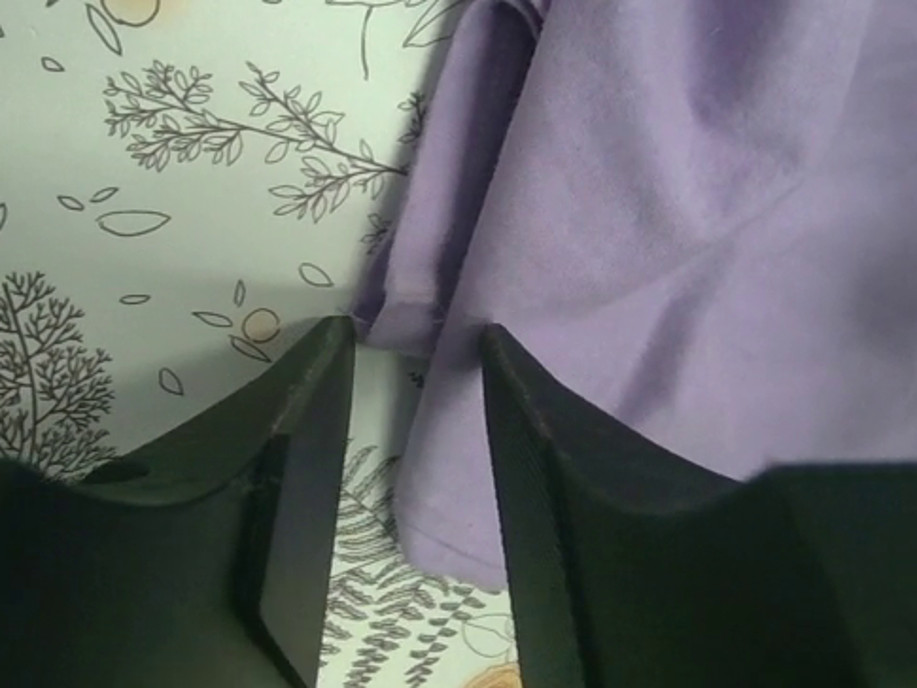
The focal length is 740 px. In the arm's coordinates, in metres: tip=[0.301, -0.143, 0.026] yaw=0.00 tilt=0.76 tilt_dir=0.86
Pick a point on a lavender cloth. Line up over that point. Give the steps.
Lavender cloth: pixel (728, 157)
Where the gripper would land: (402, 331)
Gap right in the image ≈ 0.062 m
Gap up in the image ≈ 0.034 m
Image right, in the arm's axes = (cos(yaw), sin(yaw)) = (cos(0.00), sin(0.00)) = (1.000, 0.000)
Image up, in the arm's axes = (-sin(yaw), cos(yaw)) = (0.000, 1.000)
Move = gap right · image right + gap up · image up = 0.062 · (1.000, 0.000) + 0.034 · (0.000, 1.000) = (0.062, 0.034) m
New position = tip + move = (0.301, -0.143) + (0.062, 0.034) = (0.363, -0.109) m
Distance to move = √(0.062² + 0.034²) = 0.071 m
Lined up before the move (within 0.02 m)? 0.071 ≥ 0.02, so no
